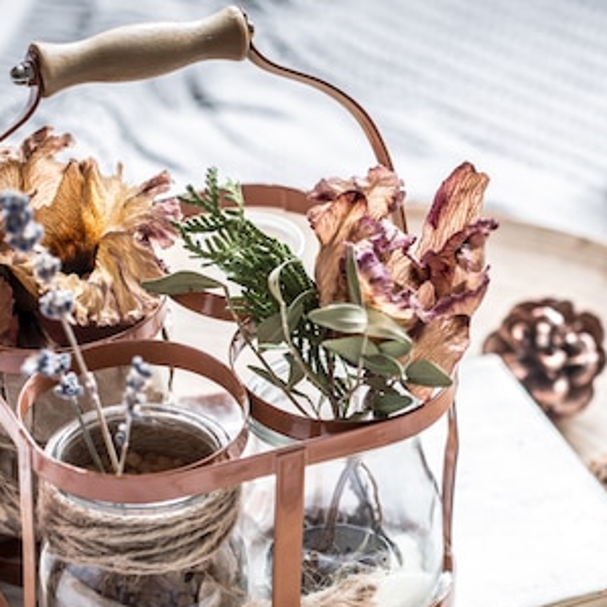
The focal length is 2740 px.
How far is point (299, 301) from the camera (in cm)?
77.5
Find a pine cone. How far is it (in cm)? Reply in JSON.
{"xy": [551, 352], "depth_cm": 98.9}
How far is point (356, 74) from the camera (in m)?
1.263
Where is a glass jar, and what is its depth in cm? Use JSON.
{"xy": [135, 559], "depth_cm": 77.3}
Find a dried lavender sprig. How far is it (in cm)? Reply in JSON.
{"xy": [55, 305], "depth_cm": 73.5}
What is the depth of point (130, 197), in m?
0.819
